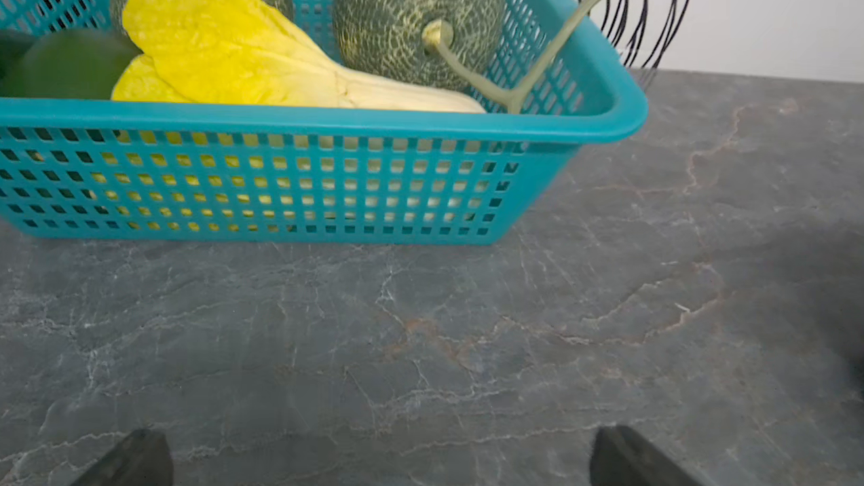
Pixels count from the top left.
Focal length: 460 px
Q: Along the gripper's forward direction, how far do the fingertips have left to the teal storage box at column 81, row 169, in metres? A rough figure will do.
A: 0.12
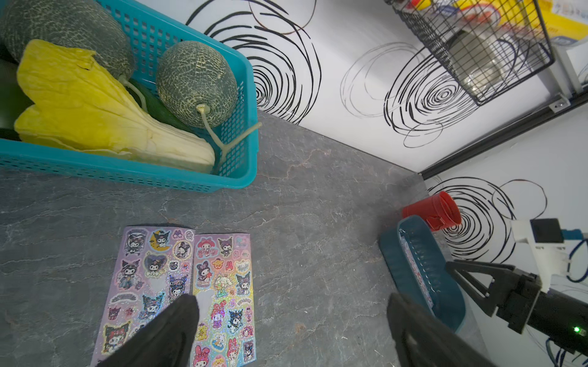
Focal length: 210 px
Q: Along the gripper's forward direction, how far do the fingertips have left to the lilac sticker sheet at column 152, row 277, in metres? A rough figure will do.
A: 0.12
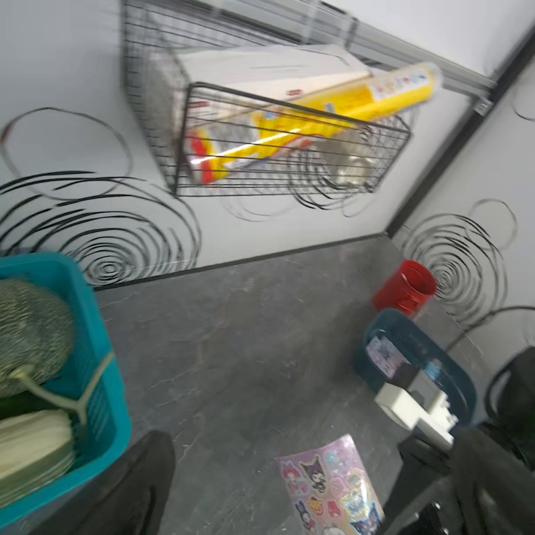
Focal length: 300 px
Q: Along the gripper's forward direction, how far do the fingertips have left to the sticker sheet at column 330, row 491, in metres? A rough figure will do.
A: 0.09
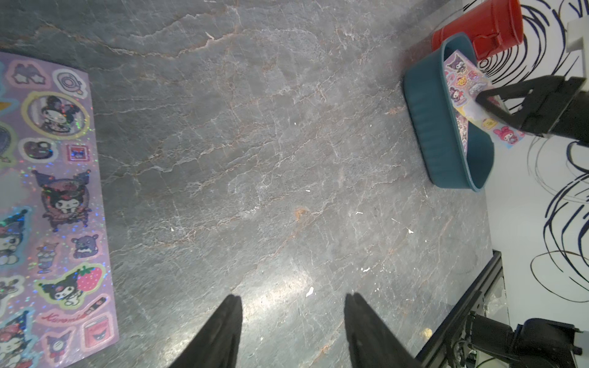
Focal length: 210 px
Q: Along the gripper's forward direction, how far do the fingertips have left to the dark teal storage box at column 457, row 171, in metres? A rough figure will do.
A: 0.25
